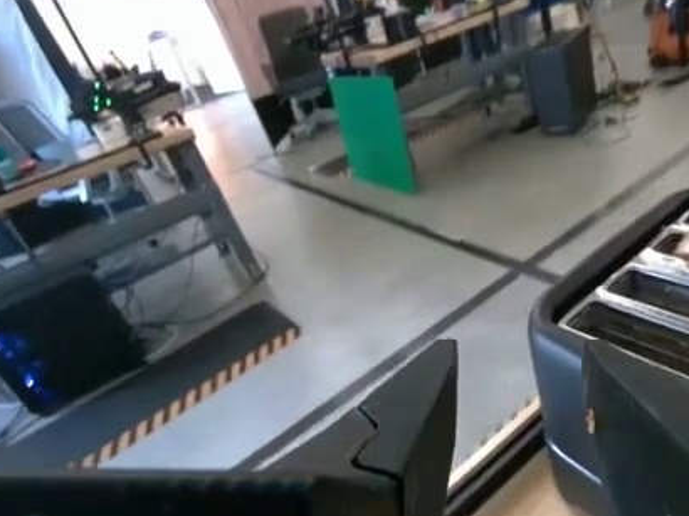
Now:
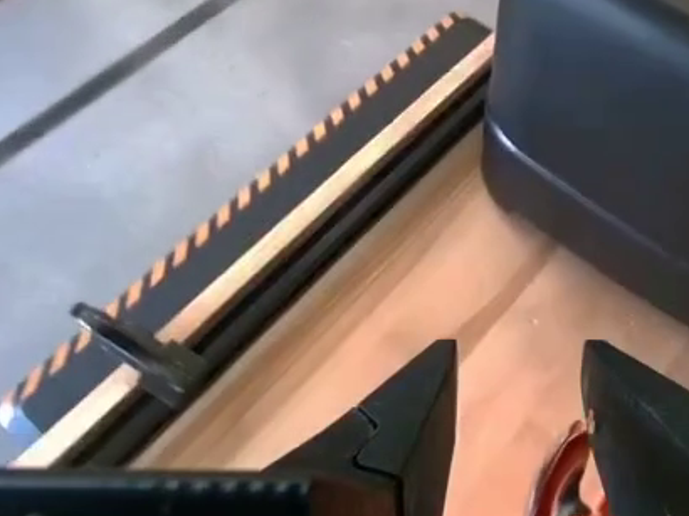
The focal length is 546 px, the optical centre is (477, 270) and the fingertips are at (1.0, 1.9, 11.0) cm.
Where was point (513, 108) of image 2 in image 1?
[553, 428]
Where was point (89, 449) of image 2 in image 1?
out of view
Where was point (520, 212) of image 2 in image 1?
[579, 505]
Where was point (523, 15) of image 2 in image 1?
[542, 367]
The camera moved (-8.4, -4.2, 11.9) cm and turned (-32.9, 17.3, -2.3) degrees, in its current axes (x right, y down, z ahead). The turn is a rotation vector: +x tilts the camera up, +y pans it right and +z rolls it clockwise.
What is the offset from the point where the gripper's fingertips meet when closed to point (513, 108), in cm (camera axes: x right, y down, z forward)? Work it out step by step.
In image 1: (553, 428)
Lens distortion: small
With the camera's turn undone = (553, 428) rotated by (32.9, -17.3, 2.3) degrees = (382, 103)
Shift in x = 382 - 513 = -131 px
Pixels from centre = 382 - 477 = -95 px
Depth = (focal length × move right - pixels from centre × move ahead) / shift = (546 × (-8.4) - (-95) × 11.9) / (-131) = (-4586.4 - (-1130.5)) / (-131) = -3455.9 / (-131) = 26.4 cm
Right of the camera = (x - centre x) × depth / focal length = (513 - 477) × 26.4 / 546 = 1.7 cm
Down from the camera = (y - centre y) × depth / focal length = (108 - 270) × 26.4 / 546 = -7.8 cm
Offset = (right, down, depth) - fingertips = (1.7, -7.8, 26.4) - (1.0, 1.9, 11.0) = (0.7, -9.7, 15.4) cm
Is that point where the fingertips would close? no
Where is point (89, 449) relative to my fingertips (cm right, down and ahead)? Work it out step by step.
In image 1: out of view, so can't triangulate
Estimated depth ≈ 26.5 cm
Right of the camera ≈ -19.1 cm
Down from the camera ≈ 8.8 cm
Offset = (right, down, depth) - fingertips = (-19.1, 8.8, 26.5) - (1.0, 1.9, 11.0) = (-20.1, 6.9, 15.5) cm
Is that point where the fingertips would close? no
